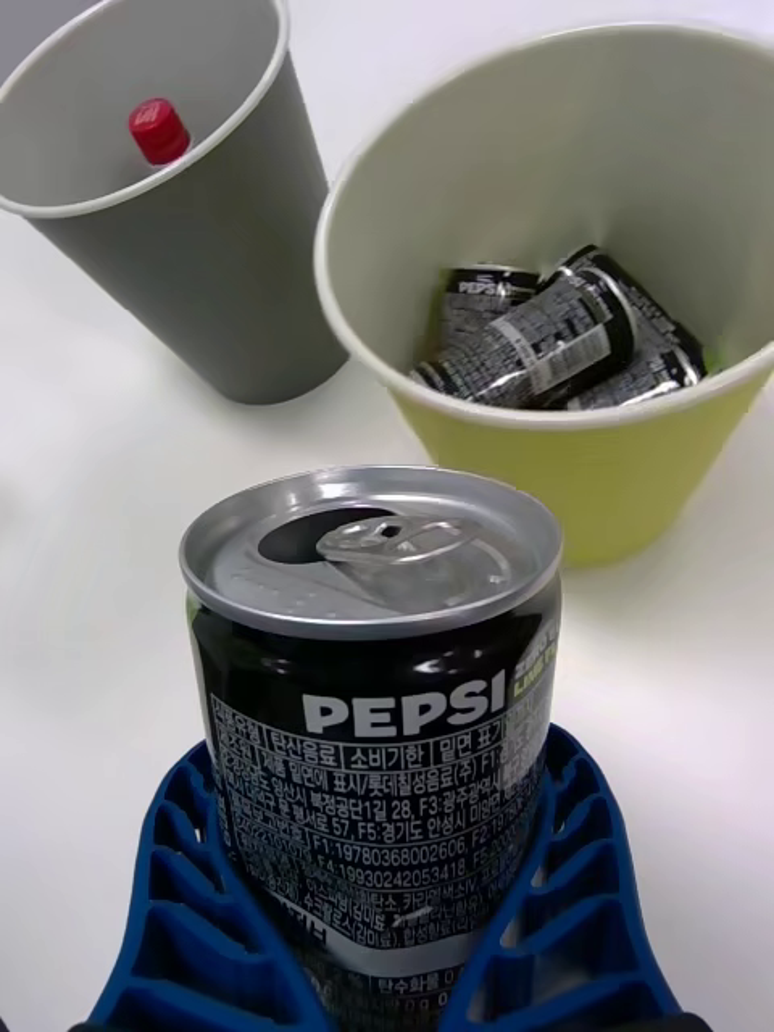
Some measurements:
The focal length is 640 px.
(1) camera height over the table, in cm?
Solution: Approximately 40.8 cm.
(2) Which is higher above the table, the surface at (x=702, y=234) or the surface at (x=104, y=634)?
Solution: The surface at (x=702, y=234).
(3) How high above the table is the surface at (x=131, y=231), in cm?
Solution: Approximately 20.5 cm.
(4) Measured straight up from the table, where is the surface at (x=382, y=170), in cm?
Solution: Approximately 21.7 cm.
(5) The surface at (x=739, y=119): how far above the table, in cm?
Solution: Approximately 21.3 cm.
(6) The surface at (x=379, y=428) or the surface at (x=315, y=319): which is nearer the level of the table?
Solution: The surface at (x=379, y=428).
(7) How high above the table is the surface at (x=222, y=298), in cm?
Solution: Approximately 13.4 cm.
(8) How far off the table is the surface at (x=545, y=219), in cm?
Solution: Approximately 14.7 cm.
